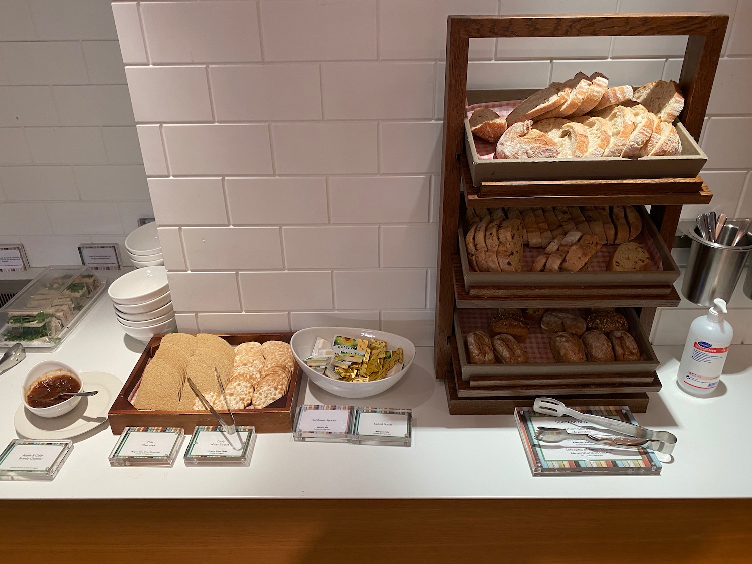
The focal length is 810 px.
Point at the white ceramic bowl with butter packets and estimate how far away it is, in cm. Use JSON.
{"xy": [341, 386], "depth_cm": 133.2}
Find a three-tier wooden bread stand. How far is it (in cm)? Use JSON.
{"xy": [560, 190], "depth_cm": 110.6}
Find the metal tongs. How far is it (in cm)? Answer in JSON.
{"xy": [612, 425], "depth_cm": 125.4}
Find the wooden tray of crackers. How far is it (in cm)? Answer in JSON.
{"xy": [198, 362], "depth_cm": 138.1}
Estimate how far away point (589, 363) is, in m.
1.267
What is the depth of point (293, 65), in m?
1.241
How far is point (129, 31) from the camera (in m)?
1.222
